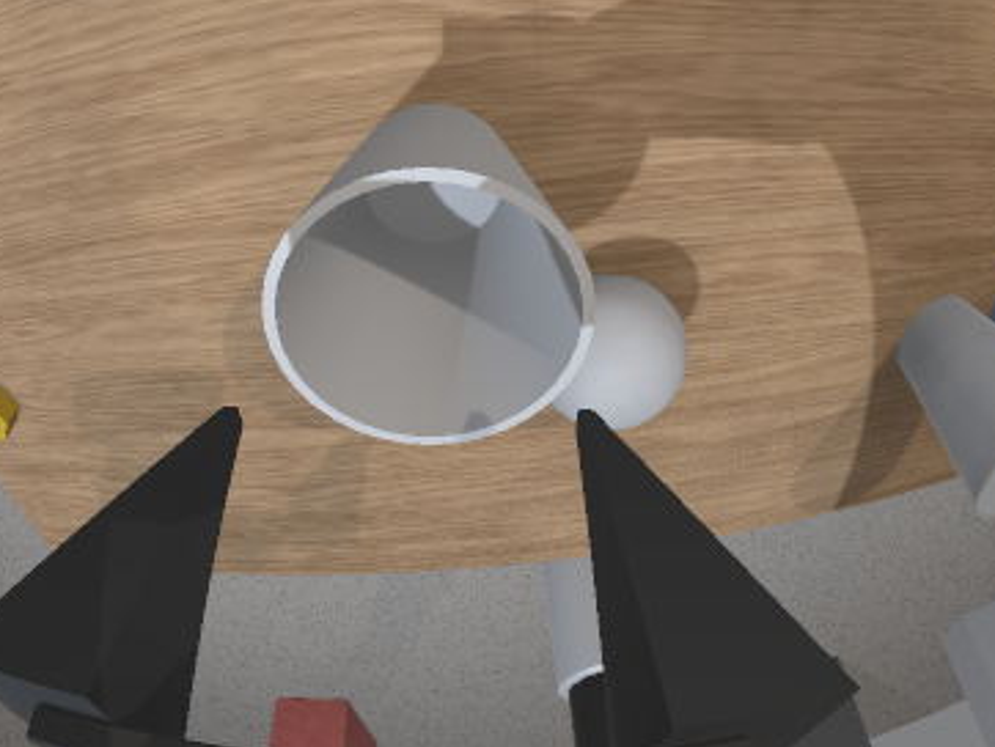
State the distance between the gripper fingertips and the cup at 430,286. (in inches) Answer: Something like 3.7 inches.
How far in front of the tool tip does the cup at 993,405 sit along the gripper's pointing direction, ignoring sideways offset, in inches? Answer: Approx. 2.0 inches.
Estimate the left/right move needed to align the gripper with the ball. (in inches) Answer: Something like 2.5 inches right.
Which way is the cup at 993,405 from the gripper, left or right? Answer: I'd say right.
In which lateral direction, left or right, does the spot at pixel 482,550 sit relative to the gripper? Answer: Right, no doubt.
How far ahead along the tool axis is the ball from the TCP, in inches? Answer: Roughly 2.7 inches.
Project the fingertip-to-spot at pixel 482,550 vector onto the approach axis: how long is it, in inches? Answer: 4.6 inches in the pointing direction.
